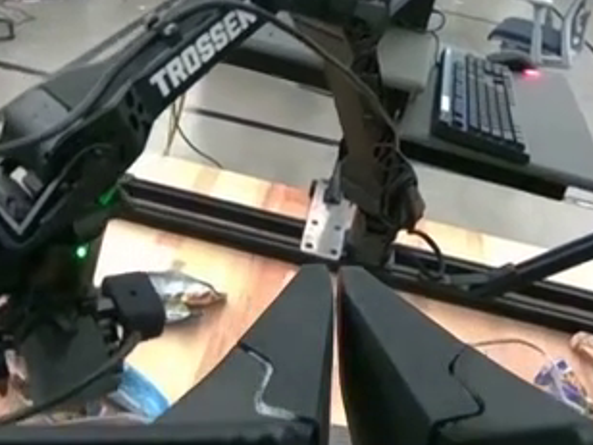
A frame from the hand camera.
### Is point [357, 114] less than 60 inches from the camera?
Yep

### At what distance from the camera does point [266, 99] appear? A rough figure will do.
127 inches

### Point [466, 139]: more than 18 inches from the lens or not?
Yep

